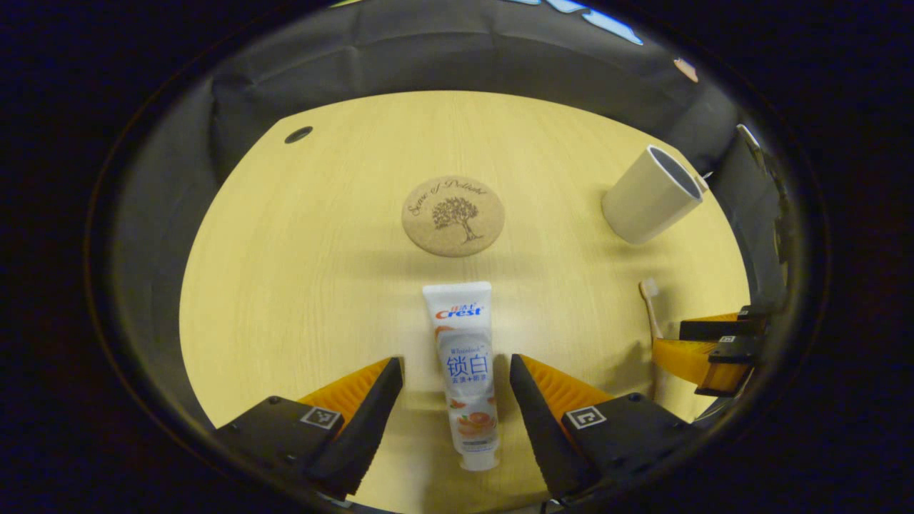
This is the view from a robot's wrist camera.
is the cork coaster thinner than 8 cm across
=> No
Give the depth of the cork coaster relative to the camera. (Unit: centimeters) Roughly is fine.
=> 21 cm
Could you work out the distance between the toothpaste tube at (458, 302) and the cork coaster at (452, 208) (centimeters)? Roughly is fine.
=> 10 cm
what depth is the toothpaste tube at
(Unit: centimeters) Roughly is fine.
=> 17 cm
